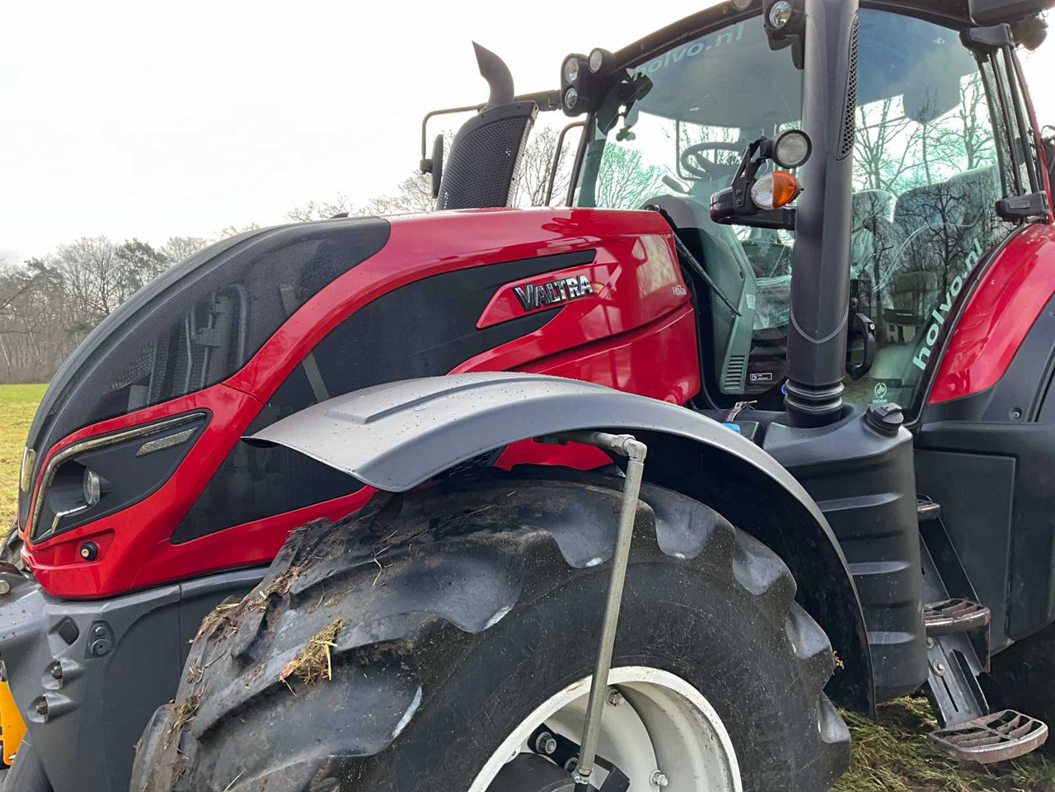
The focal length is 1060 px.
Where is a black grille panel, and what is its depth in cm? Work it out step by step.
Position in the image: (356, 365)
Endpoints: (172, 539), (590, 251)
Size in pixels = √((590 - 172)² + (539 - 251)²) = 508 px
Real size ≈ 106.3 cm
Depth = focal length × real size / size in pixels = 1060 × 106.3 / 508 = 221.8 cm
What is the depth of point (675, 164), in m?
2.98
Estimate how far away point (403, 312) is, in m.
2.26
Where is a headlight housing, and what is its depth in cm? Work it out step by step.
Position in the image: (110, 472)
Endpoints: (27, 523), (207, 417)
Size in pixels = √((207 - 27)² + (523 - 417)²) = 209 px
Real size ≈ 40.6 cm
Depth = focal length × real size / size in pixels = 1060 × 40.6 / 209 = 205.9 cm
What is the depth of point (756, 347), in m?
2.82
